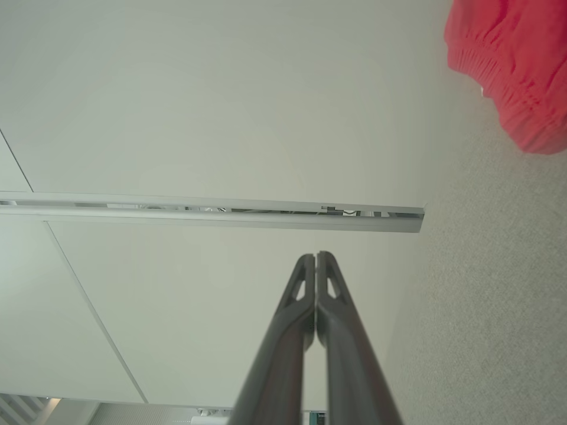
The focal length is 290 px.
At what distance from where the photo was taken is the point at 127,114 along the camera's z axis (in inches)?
23.96

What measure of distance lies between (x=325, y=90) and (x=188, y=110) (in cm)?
27.3

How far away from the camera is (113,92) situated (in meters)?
0.593

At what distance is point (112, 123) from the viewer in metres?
0.620

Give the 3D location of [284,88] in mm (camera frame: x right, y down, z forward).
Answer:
(2, -231, 541)

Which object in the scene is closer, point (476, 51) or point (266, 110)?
point (476, 51)

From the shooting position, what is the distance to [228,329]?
0.832 metres

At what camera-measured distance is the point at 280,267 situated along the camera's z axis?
0.720 m

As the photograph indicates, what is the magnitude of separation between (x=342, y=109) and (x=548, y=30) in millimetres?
461

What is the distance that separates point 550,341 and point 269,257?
0.591 metres

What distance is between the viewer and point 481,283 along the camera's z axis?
21.9cm

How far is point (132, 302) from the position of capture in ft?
2.683

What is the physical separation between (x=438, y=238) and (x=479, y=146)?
0.121m

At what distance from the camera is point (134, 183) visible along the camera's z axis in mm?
676

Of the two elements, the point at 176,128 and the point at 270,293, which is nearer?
the point at 176,128

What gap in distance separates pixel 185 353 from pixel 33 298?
44.0 centimetres

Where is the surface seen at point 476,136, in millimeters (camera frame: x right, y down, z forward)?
(173, -69, 242)

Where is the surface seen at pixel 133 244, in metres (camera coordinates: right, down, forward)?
(-0.355, 0.077, 0.727)

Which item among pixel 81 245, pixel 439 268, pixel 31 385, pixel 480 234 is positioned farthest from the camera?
pixel 31 385

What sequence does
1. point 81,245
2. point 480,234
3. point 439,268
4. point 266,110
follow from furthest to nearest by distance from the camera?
point 81,245, point 266,110, point 439,268, point 480,234

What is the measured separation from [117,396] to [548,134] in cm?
134.6

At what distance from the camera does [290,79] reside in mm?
531

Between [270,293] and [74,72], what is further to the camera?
[270,293]
